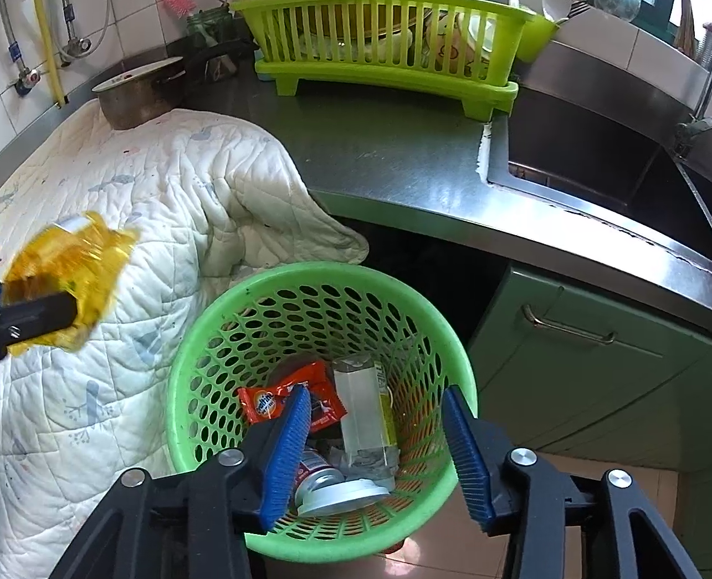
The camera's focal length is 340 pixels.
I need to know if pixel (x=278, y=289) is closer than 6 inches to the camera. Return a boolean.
false
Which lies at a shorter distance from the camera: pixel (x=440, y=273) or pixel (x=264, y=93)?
pixel (x=440, y=273)
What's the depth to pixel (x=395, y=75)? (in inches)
15.2 inches
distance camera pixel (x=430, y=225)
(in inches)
12.2 inches
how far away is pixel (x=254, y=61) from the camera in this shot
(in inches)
23.8 inches
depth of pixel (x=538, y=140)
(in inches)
23.7 inches
